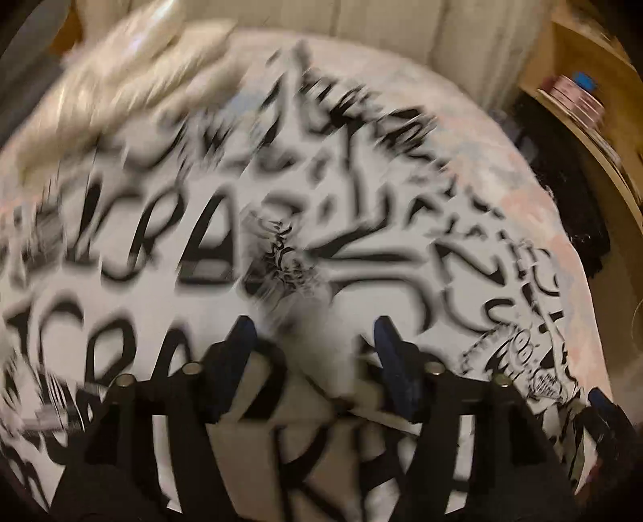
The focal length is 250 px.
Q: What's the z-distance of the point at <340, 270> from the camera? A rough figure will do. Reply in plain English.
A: I'd say 20 centimetres.
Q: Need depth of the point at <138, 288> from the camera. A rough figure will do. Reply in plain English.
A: The point at <138, 288> sits about 15 centimetres away.
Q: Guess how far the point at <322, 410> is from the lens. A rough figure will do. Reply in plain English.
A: 14 centimetres or so.
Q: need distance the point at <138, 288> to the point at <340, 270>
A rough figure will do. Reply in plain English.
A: I'd say 16 centimetres.
